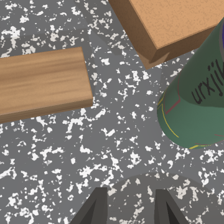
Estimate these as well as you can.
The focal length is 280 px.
depth of the block seen at x=6, y=89
[inches]
Approx. 7.2 inches.
how far the surface at x=98, y=65 from the block seen at x=6, y=89
[inches]
Approx. 2.7 inches.
I want the one farther from the camera, the surface at x=222, y=52 or the surface at x=77, y=43.
The surface at x=77, y=43.
